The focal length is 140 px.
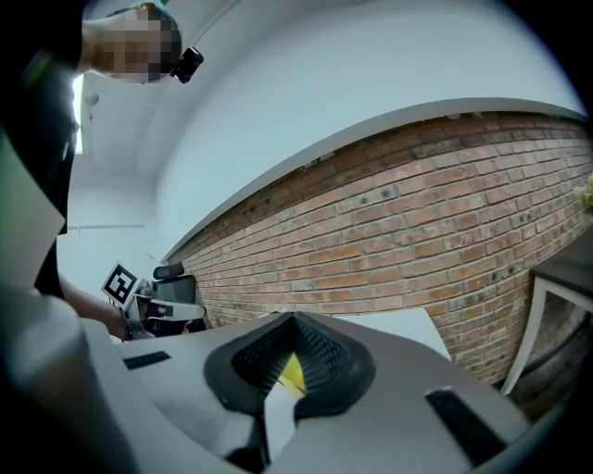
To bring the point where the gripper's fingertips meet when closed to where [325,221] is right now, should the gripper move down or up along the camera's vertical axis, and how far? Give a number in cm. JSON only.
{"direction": "up", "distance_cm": 13.0}

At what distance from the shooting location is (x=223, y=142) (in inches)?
27.51

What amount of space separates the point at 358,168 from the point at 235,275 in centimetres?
92.2

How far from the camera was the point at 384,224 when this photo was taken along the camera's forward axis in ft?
1.505

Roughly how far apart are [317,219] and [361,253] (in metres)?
0.226

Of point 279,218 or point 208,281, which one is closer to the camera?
point 279,218

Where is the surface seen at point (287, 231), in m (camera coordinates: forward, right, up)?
(0.663, -0.045, 0.040)

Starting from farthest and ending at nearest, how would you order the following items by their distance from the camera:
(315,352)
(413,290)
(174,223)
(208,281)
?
(174,223) > (208,281) > (413,290) > (315,352)

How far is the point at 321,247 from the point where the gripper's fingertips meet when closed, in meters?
0.491

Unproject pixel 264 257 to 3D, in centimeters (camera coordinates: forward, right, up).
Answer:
(74.4, -17.6, -9.5)

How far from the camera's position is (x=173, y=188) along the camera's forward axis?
1.224 metres

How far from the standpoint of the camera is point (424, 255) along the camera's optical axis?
388 mm

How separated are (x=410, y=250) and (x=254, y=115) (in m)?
0.940

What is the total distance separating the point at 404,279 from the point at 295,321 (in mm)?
514

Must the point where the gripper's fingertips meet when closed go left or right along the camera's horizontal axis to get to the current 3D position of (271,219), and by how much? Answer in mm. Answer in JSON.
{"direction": "left", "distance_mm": 122}

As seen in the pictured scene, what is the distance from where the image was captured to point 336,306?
1.822 ft

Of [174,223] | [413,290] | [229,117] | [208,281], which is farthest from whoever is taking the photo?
[174,223]

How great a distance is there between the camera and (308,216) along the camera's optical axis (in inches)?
23.95

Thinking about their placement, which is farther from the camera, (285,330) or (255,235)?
(255,235)

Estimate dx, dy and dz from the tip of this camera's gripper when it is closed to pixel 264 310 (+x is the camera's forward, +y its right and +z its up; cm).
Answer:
(65.7, -18.4, -36.1)

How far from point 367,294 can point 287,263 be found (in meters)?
0.379

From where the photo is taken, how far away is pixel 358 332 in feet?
0.230

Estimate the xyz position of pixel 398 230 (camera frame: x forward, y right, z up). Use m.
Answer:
(0.433, 0.361, 0.037)

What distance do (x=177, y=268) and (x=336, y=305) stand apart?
1500 mm

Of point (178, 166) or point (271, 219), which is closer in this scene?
point (271, 219)

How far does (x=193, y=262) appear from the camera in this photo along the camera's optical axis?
4.135 ft

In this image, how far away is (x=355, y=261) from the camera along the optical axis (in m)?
0.516
